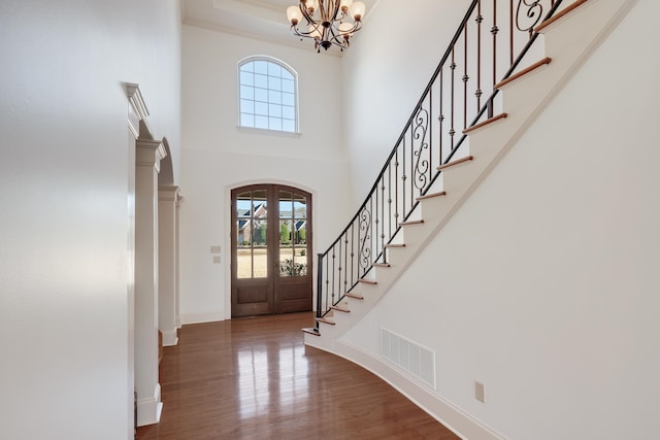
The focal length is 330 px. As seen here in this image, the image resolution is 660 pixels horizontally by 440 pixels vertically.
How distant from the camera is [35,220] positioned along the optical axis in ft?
2.47

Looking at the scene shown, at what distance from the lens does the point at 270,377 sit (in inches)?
136

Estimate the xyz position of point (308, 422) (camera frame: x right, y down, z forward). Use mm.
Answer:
(-170, 1638, 2639)

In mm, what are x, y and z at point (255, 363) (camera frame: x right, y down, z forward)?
(-883, 1693, 3865)

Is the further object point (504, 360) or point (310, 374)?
point (310, 374)

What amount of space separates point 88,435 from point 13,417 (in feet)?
1.64

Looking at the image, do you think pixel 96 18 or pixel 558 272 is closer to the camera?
pixel 96 18

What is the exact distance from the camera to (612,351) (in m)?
1.53

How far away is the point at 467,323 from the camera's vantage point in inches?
92.7

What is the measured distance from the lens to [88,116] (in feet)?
3.51

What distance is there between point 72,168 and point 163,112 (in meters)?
2.28

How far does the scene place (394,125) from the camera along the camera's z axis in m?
5.30

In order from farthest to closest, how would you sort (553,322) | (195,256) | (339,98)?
(339,98), (195,256), (553,322)

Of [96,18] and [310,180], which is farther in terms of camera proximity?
[310,180]

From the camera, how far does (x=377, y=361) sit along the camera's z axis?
350cm

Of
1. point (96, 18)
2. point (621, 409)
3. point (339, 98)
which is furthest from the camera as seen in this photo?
point (339, 98)

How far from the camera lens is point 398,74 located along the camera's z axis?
17.1 feet

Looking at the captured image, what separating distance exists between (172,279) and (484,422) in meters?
3.50

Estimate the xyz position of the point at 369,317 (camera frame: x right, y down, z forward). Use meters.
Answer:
(0.44, 1.09, 3.64)

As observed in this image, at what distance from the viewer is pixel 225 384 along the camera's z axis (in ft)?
10.9

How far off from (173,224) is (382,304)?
2727 mm

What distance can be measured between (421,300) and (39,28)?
2.79m

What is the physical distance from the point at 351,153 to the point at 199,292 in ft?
12.8
